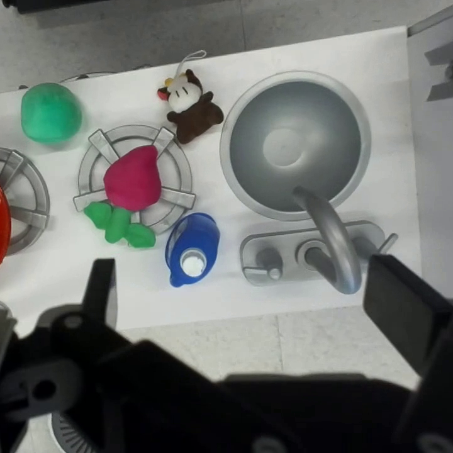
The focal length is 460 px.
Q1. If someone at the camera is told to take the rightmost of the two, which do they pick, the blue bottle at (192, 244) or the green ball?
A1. the blue bottle

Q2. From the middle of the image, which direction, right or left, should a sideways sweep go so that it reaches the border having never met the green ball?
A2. right

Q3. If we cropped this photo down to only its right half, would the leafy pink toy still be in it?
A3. no

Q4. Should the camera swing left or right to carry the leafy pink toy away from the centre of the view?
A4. right

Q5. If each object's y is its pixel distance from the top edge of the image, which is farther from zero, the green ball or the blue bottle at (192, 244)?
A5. the blue bottle

